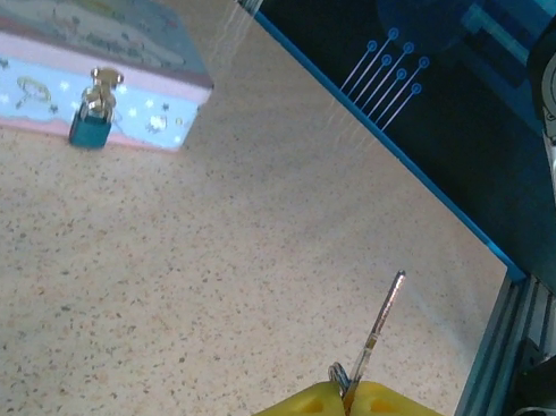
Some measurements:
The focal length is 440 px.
Query: how long is the thing, the padlock near (x=90, y=128)
No need to be exact.
Result: That's around 64mm.
Query: At what distance from the camera does the padlock near (x=90, y=128) appear? No need to be exact.
Result: Maybe 340mm.
